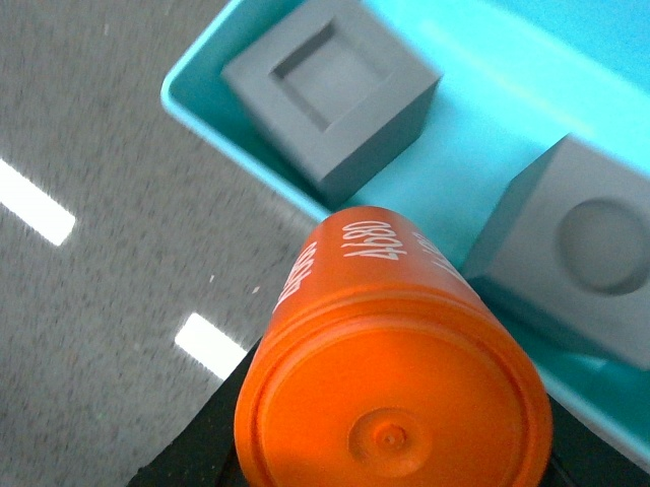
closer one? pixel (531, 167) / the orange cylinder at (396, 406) orange cylinder at (396, 406)
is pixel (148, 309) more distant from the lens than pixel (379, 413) yes
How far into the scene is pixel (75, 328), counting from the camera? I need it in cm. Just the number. 30.3
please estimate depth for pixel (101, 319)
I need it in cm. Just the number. 30.2
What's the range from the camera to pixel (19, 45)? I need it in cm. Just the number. 34.5
